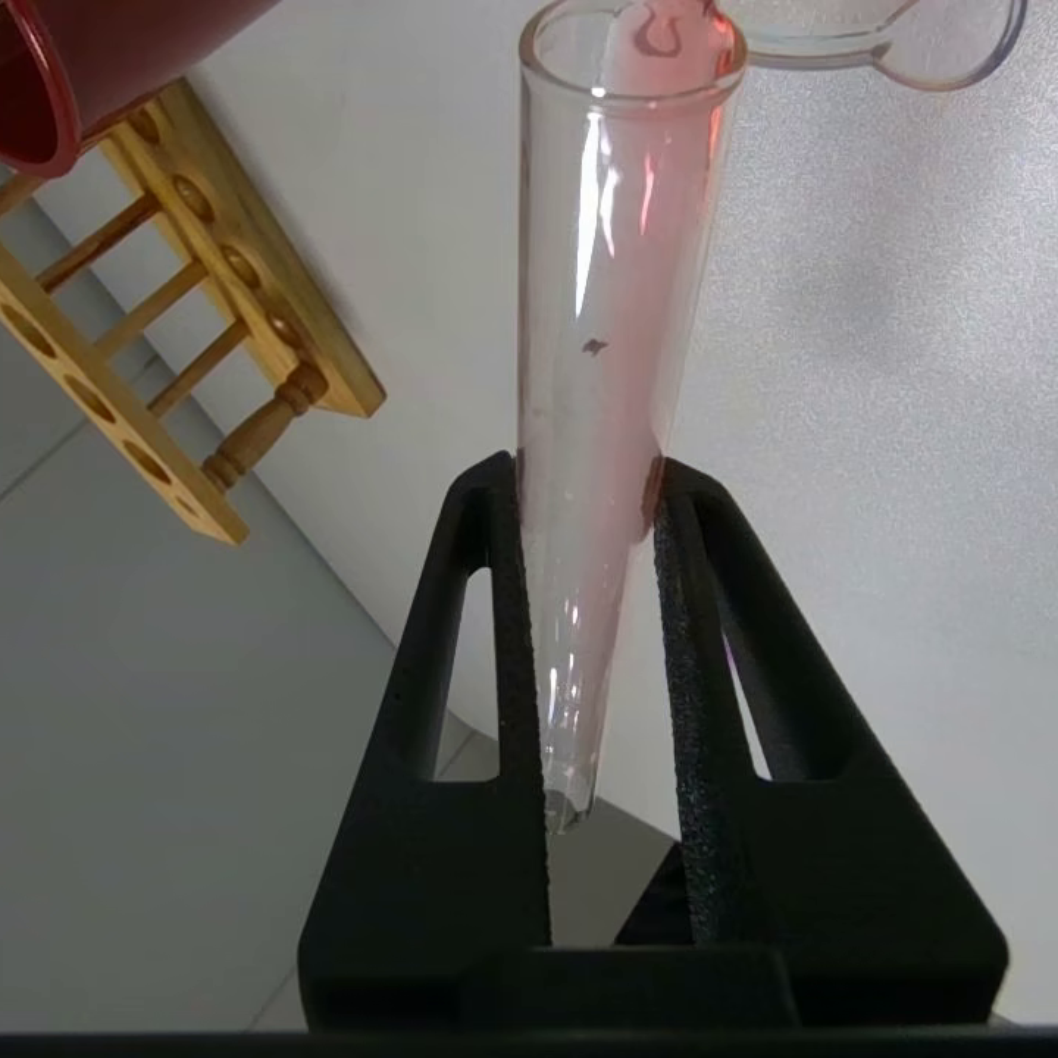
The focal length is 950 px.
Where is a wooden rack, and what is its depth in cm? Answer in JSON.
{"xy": [163, 149], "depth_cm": 31.5}
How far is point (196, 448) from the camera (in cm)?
57.5
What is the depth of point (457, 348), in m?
0.322
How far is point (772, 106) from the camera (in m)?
0.178
